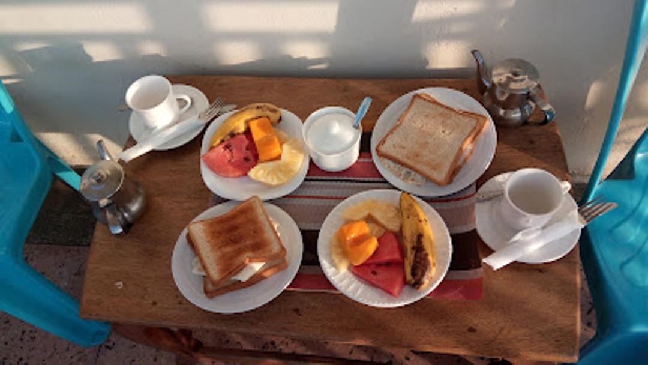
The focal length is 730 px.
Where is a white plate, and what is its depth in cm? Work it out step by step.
Position in the image: (360, 285)
Endpoints: (317, 251), (451, 257)
Apparent size = √((451 − 317)² + (257 − 251)²) = 134 px
True size ≈ 19.3 cm
Distance from the camera = focal length × true size / apparent size = 730 × 19.3 / 134 = 105.1 cm
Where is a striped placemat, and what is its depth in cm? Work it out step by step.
Position in the image: (363, 179)
Endpoints: (216, 195), (476, 250)
Apparent size = √((476 − 216)² + (250 − 195)²) = 266 px
True size ≈ 41.2 cm
Distance from the camera = focal length × true size / apparent size = 730 × 41.2 / 266 = 113.1 cm
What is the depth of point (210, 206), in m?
1.183
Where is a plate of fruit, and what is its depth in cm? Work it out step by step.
Position in the image: (385, 248)
Endpoints: (317, 241), (451, 254)
Apparent size = √((451 − 317)² + (254 − 241)²) = 135 px
True size ≈ 19.3 cm
Distance from the camera = focal length × true size / apparent size = 730 × 19.3 / 135 = 104.4 cm
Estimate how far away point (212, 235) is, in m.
1.105
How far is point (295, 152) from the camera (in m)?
1.174
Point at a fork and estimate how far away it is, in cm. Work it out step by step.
Position in the image: (549, 233)
Endpoints: (485, 262), (615, 203)
Apparent size = √((615 − 485)² + (262 − 203)²) = 143 px
True size ≈ 20.5 cm
Distance from the camera = focal length × true size / apparent size = 730 × 20.5 / 143 = 104.7 cm
